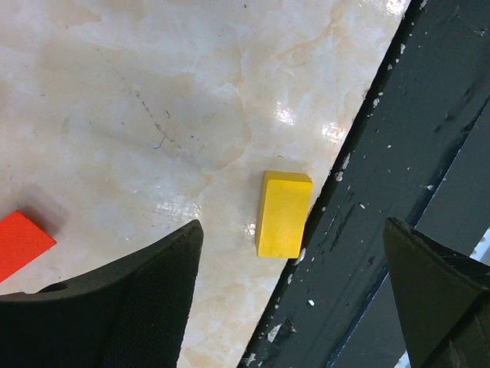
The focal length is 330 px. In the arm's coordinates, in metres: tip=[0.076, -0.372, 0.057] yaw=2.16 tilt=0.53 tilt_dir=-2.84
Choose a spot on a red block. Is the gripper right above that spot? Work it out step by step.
Red block: at (2, 250)
Where the gripper would land: (284, 196)
Offset right in the image: about -0.141 m
Offset up in the image: about -0.017 m
Image right, in the arm's axes = (cos(yaw), sin(yaw)) = (cos(2.16), sin(2.16)) = (-0.556, 0.831)
Image up, in the arm's axes = (-sin(yaw), cos(yaw)) = (-0.831, -0.556)
Move = offset right * image right + offset up * image up = -0.141 * (-0.556, 0.831) + (-0.017) * (-0.831, -0.556) = (0.093, -0.108) m
New position = tip + move = (0.076, -0.372) + (0.093, -0.108) = (0.169, -0.480) m
Length of the move = sqrt(0.093^2 + (-0.108)^2) = 0.143 m
Lined up (within 0.02 m)? 0.143 >= 0.02, so no
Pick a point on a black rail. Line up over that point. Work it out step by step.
Black rail: at (425, 152)
Where the gripper would land: (284, 196)
Offset right in the image: about 0.086 m
Offset up in the image: about 0.018 m
Image right, in the arm's axes = (cos(yaw), sin(yaw)) = (cos(2.16), sin(2.16)) = (-0.556, 0.831)
Image up, in the arm's axes = (-sin(yaw), cos(yaw)) = (-0.831, -0.556)
Move = offset right * image right + offset up * image up = 0.086 * (-0.556, 0.831) + 0.018 * (-0.831, -0.556) = (-0.063, 0.061) m
New position = tip + move = (0.076, -0.372) + (-0.063, 0.061) = (0.013, -0.311) m
Length of the move = sqrt((-0.063)^2 + 0.061^2) = 0.088 m
Lined up before moving (within 0.02 m)? 0.088 >= 0.02, so no
